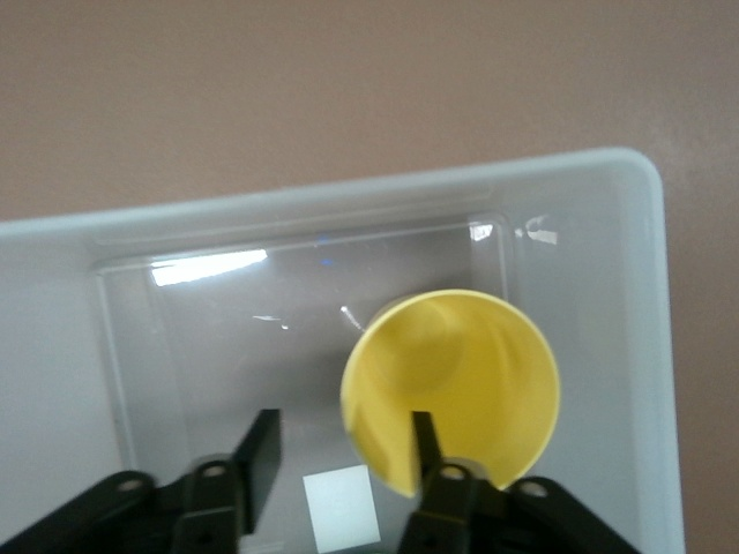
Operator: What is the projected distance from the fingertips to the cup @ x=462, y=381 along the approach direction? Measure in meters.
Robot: 0.058 m
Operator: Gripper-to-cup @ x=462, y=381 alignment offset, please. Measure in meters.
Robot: right by 0.054 m; up by 0.008 m
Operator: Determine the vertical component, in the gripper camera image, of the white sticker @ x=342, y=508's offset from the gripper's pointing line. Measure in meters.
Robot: down by 0.069 m
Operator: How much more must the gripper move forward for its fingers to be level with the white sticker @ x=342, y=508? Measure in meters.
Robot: 0.074 m
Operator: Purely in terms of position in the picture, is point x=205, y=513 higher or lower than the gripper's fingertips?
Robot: lower
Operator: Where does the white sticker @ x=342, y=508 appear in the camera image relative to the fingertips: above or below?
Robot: below
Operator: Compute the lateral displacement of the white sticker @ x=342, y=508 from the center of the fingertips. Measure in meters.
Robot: left by 0.007 m
